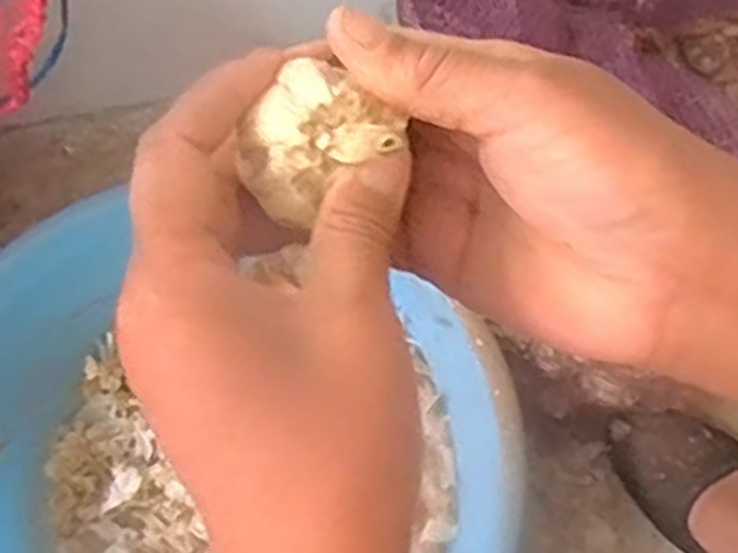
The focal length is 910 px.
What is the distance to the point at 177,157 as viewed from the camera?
22.8cm

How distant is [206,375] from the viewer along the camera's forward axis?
0.208 metres

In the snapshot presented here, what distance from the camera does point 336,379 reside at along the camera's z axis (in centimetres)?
20.7

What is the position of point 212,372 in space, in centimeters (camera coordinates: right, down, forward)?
(-3.6, 2.2, 20.9)

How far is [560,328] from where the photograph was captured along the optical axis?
24.9 cm

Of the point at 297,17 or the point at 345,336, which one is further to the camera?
the point at 297,17

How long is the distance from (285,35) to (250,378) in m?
0.600

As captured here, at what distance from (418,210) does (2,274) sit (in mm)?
494

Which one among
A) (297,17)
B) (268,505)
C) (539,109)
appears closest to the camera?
(268,505)

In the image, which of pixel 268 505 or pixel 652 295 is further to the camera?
pixel 652 295

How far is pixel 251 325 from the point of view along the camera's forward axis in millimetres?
213

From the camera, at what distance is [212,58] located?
2.546 ft

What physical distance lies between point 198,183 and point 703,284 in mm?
130

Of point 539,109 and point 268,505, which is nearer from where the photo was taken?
point 268,505

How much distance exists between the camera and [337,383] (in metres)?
0.207

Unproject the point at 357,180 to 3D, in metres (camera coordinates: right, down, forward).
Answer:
(-0.003, -0.025, 0.238)

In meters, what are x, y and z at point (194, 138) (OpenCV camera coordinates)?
(-0.044, -0.035, 0.232)

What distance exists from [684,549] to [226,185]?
1.833 feet

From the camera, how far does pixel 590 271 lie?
0.237 meters

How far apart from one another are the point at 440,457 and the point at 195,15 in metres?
0.399

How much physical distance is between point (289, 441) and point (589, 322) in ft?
0.295

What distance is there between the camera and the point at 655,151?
0.734ft

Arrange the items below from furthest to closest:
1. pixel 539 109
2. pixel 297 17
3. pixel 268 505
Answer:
pixel 297 17 > pixel 539 109 > pixel 268 505
